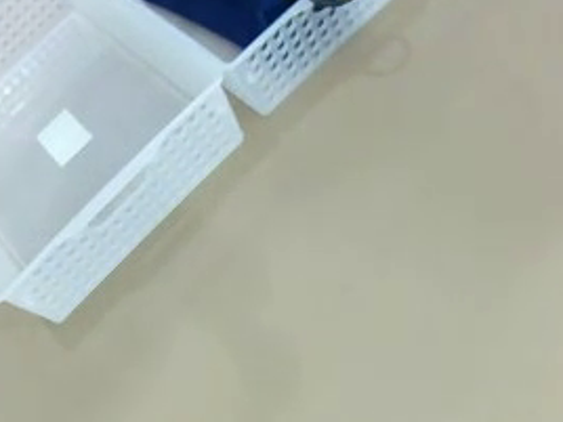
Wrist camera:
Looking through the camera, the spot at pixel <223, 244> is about 52.0 centimetres away.
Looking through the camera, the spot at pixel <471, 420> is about 41.1 centimetres away.
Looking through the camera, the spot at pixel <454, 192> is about 48.2 centimetres away.
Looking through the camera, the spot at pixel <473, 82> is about 51.8 centimetres away.
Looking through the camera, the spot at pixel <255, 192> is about 53.2 centimetres away.
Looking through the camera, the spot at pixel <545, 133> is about 48.2 centimetres away.
